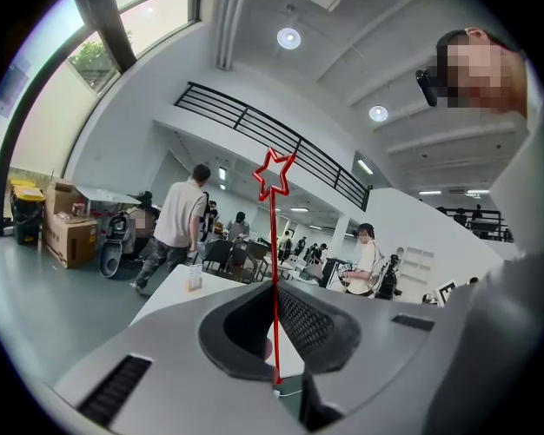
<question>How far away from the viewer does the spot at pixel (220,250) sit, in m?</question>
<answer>Roughly 1.866 m from the viewpoint.</answer>
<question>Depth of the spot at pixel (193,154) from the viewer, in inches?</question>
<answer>Its depth is about 154.0 in.</answer>
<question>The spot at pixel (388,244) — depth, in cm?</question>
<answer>About 278.0 cm.</answer>
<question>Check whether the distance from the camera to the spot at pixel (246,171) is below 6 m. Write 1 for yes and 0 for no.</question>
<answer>1</answer>
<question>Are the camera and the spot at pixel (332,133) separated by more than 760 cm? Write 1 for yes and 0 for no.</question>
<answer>0</answer>
